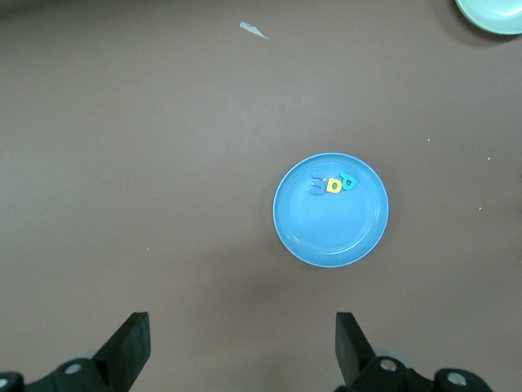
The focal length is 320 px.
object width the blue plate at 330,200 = 20 centimetres
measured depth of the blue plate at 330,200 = 55 centimetres
